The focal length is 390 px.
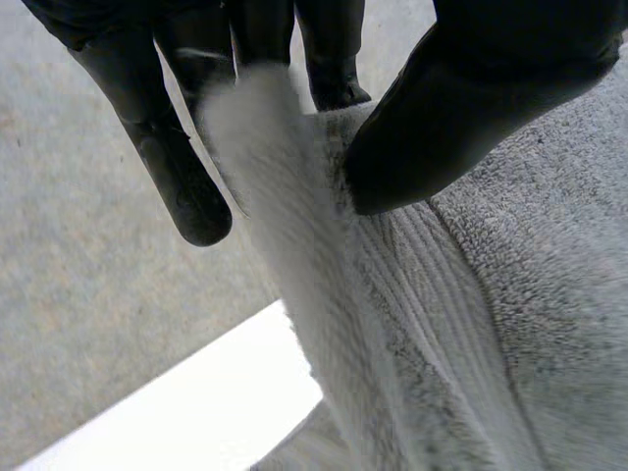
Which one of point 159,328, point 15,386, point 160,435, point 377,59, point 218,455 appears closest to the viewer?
point 218,455

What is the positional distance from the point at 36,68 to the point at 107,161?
5.76 inches

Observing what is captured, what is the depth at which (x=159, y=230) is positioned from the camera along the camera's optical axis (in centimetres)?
60.1

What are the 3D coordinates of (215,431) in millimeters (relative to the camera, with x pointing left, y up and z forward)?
(98, -190, 378)

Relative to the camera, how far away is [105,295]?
54.7 cm

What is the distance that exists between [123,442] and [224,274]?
29.1 cm

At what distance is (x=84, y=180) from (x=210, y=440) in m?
0.400

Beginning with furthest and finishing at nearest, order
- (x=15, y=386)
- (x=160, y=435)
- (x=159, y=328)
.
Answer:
(x=159, y=328) → (x=15, y=386) → (x=160, y=435)

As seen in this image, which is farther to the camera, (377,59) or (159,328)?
(377,59)

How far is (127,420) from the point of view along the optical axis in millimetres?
478

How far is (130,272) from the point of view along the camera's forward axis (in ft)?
1.870

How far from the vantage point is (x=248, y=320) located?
660 millimetres

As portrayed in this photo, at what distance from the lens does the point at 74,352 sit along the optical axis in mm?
518

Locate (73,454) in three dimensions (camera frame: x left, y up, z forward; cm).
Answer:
(28.4, -25.4, 44.8)

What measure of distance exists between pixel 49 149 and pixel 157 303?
0.858ft

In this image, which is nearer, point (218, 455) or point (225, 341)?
point (218, 455)

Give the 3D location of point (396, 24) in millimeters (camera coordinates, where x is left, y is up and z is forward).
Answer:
(-216, 567, 1010)

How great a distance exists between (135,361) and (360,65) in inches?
30.80

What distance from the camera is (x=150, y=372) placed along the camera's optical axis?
1.881ft

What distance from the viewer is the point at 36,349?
1.623ft

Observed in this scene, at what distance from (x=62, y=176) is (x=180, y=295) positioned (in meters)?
0.238

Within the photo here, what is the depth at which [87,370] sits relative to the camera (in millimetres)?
526
